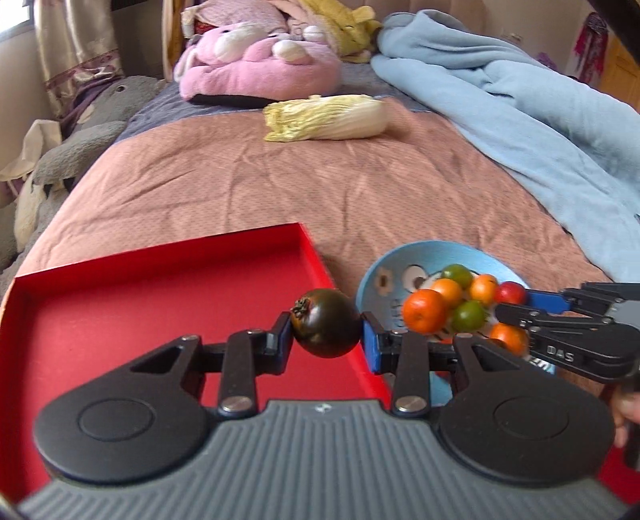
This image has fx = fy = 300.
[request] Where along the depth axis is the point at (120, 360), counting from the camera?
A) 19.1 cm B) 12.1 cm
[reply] A)
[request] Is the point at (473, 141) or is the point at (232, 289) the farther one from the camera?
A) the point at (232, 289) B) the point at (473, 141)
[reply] B)
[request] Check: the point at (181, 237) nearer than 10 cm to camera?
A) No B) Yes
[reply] A)
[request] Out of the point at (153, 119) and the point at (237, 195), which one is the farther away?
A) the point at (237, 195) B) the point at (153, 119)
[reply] B)
